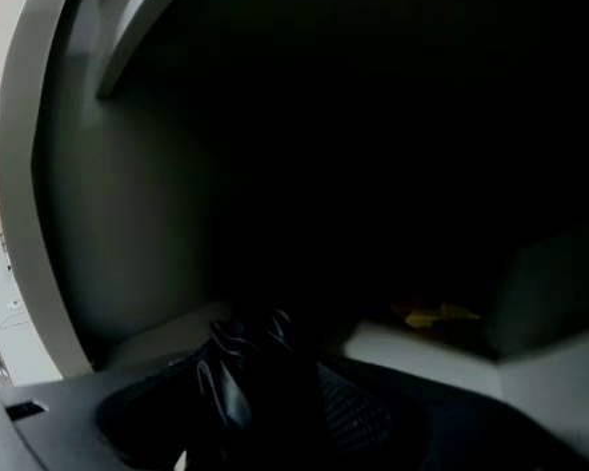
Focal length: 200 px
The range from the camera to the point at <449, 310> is 8 inches.
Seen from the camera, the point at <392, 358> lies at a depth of 6 inches.
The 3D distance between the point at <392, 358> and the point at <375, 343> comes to 1 inch.
